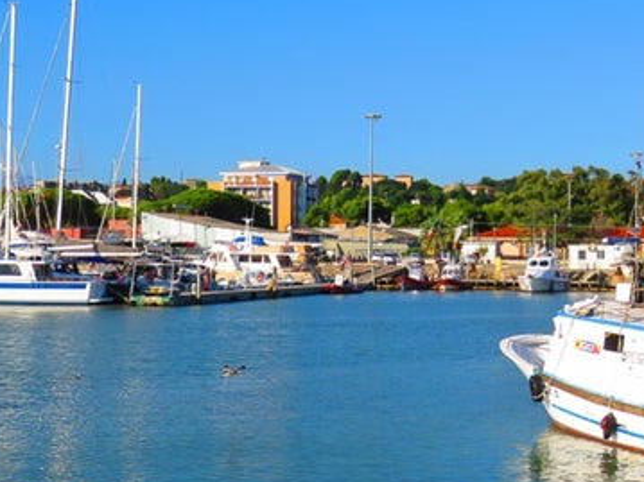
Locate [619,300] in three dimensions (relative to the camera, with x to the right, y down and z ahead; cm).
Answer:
(798, 159, 3571)

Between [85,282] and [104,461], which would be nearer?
[104,461]

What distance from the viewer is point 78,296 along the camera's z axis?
78608 mm

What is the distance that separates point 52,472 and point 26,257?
51.7 metres

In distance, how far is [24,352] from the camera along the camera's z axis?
175ft

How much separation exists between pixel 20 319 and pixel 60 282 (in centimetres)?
926

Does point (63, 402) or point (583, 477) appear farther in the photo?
point (63, 402)

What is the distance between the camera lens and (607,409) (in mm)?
29840

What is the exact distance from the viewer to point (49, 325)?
66.5 metres

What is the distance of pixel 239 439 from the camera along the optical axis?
1286 inches

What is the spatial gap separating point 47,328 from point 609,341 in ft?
130

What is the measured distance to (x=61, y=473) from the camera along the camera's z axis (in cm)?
2833

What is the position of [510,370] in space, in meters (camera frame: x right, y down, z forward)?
(6.70, 4.60, 47.49)

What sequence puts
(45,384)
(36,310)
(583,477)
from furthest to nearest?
(36,310) > (45,384) > (583,477)

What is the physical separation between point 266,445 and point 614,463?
822cm

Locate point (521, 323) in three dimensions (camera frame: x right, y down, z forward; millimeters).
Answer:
(10515, 4358, 70446)

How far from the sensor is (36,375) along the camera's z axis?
45502mm

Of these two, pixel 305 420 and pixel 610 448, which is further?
pixel 305 420

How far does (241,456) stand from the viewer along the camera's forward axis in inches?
1197

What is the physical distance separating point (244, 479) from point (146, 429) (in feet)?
23.3

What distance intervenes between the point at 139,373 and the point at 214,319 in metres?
26.5

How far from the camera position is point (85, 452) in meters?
30.9

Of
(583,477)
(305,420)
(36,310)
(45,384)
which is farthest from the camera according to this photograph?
(36,310)
